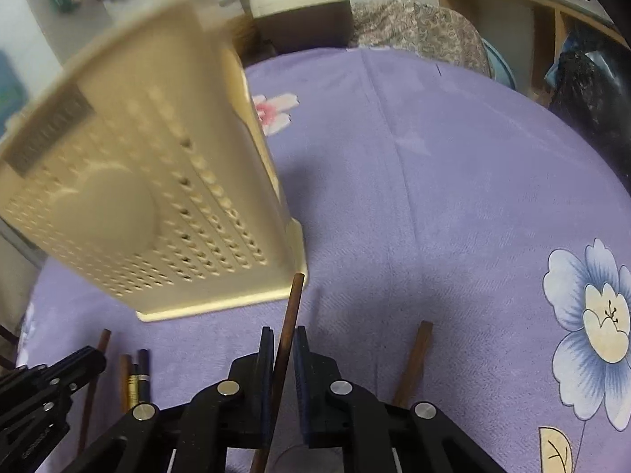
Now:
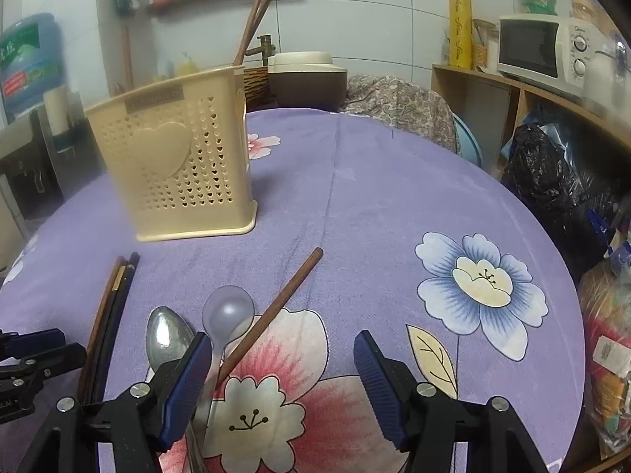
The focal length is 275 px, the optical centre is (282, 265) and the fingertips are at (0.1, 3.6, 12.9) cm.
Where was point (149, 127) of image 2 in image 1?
[65, 187]
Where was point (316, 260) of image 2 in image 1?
[426, 346]
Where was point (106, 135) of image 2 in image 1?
[18, 217]
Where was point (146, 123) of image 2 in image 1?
[57, 181]
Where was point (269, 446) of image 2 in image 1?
out of view
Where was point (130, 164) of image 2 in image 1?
[74, 246]
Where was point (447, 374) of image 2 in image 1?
out of view
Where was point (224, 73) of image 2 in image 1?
[169, 20]
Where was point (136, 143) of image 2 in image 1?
[62, 218]
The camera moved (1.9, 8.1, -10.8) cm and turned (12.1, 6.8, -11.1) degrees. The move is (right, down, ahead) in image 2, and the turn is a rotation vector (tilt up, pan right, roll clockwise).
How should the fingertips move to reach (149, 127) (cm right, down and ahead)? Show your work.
Same point in image 1: (65, 187)
Lens distortion: large, but it mostly cancels out here
Without the rotation = (65, 187) rotated by (-12.1, -6.8, 11.1) degrees = (36, 197)
Parallax in x = 36 - 149 = -113 px
Pixels from centre = 36 - 282 = -246 px
Depth = (focal length * move right - pixels from centre * move ahead) / parallax = (275 * 1.9 - (-246) * (-10.8)) / (-113) = (522.5 - 2656.8) / (-113) = -2134.3 / (-113) = 18.9 cm
Right of the camera ≈ -11.2 cm
Down from the camera ≈ -11.6 cm
Offset = (right, down, depth) - fingertips = (-11.2, -11.6, 18.9) - (0.1, 3.6, 12.9) = (-11.3, -15.2, 6.0) cm
Would closing now pinch that exact spot? no
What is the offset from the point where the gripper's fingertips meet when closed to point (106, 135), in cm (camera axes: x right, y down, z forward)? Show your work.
Same point in image 1: (18, 217)
Lens distortion: too large to triangulate
Depth by eye ≈ 18.4 cm
Right of the camera ≈ -15.4 cm
Down from the camera ≈ -11.4 cm
Offset = (right, down, depth) - fingertips = (-15.4, -11.4, 18.4) - (0.1, 3.6, 12.9) = (-15.5, -15.0, 5.5) cm
Would closing now pinch that exact spot? no
